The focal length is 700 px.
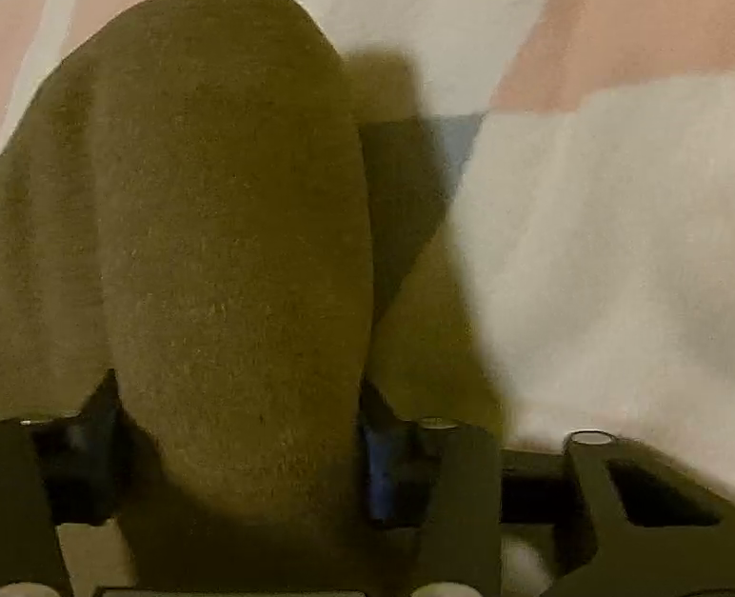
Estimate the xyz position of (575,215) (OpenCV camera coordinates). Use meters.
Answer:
(0.036, -0.013, 0.119)

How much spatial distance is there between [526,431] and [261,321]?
55 millimetres

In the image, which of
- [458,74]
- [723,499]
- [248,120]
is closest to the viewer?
[723,499]

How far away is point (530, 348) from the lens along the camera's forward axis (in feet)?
0.413

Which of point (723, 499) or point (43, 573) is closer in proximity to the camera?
point (43, 573)

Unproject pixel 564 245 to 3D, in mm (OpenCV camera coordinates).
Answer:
(35, -9, 121)

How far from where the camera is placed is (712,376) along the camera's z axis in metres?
0.095

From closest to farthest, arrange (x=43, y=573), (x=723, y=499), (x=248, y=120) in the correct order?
(x=43, y=573)
(x=723, y=499)
(x=248, y=120)

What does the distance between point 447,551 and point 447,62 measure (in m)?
0.103

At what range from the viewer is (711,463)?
9.4cm

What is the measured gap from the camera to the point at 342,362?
106 mm

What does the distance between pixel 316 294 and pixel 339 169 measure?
21 mm

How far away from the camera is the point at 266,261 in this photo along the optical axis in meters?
0.105

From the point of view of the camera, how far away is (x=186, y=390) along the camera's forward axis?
0.333 ft

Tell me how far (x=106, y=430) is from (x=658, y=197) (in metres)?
0.090

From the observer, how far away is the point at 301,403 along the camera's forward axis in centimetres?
10.2

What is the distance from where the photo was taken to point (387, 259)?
0.498 feet

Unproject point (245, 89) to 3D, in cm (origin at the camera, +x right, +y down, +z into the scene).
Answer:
(-1.9, -3.4, 11.0)

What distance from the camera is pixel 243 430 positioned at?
10.0cm

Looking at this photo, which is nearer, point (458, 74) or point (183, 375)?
point (183, 375)

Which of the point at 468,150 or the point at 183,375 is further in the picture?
the point at 468,150

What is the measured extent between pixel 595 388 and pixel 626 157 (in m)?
0.038

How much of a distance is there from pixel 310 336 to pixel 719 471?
65mm
